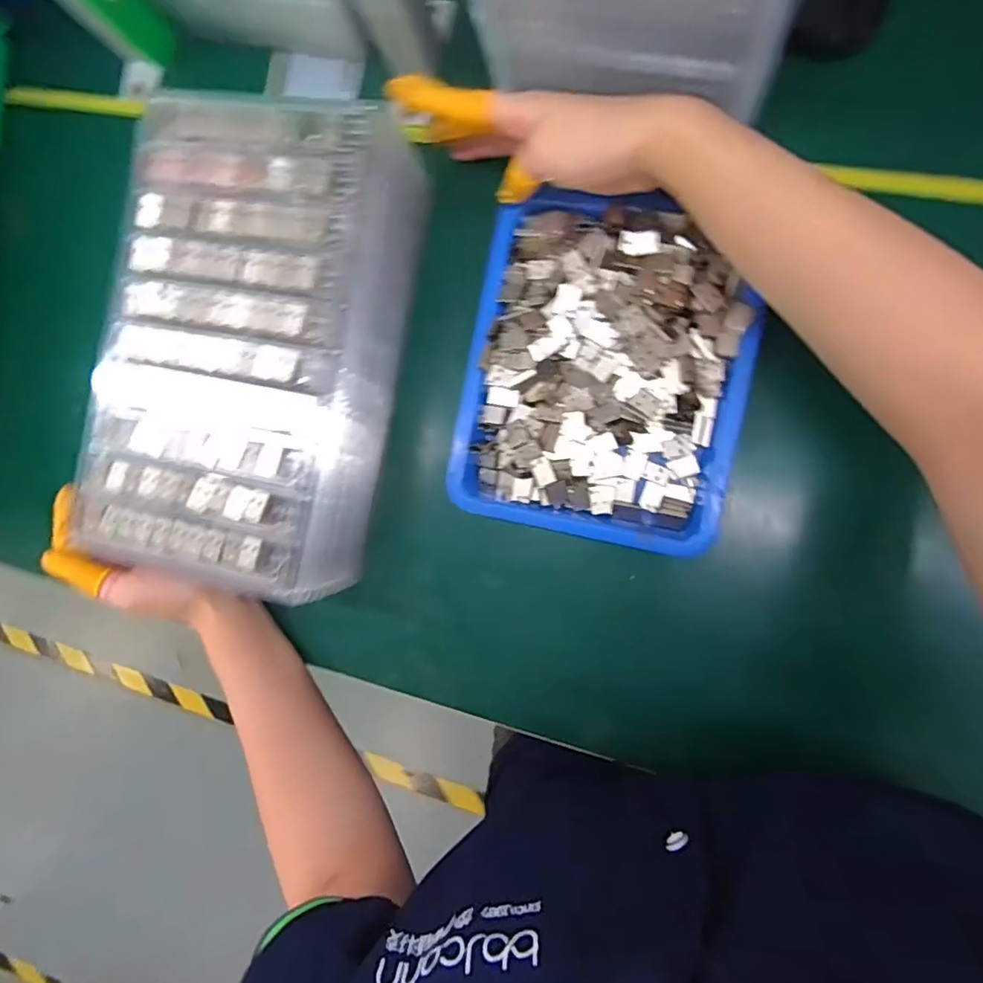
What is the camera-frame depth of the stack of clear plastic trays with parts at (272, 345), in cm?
38.3
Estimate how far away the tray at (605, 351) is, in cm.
37.1
